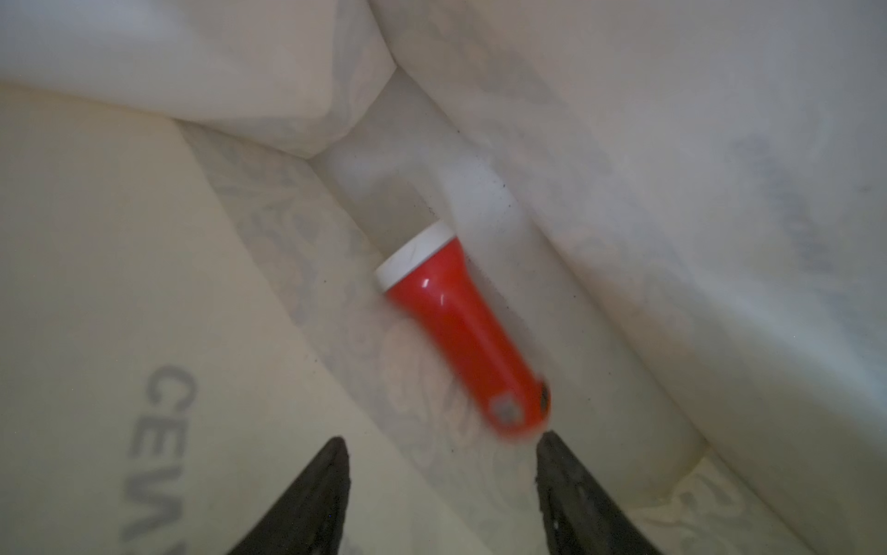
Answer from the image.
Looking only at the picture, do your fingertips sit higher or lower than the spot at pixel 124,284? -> lower
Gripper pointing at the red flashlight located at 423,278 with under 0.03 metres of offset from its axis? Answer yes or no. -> yes
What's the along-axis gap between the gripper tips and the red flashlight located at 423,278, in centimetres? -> 7.8 centimetres
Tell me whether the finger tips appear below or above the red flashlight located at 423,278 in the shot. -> below
